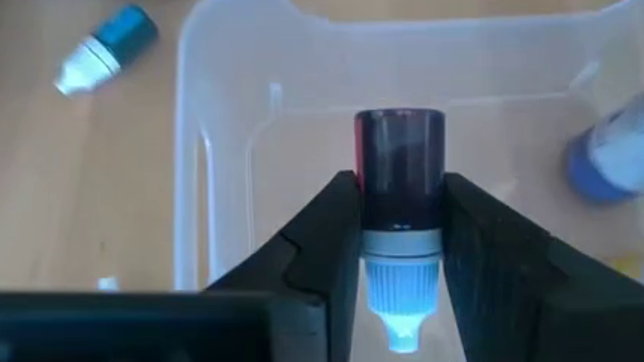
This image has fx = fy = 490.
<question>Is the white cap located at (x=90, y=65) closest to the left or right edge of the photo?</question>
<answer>left</answer>
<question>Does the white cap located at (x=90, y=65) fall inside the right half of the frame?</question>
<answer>no</answer>
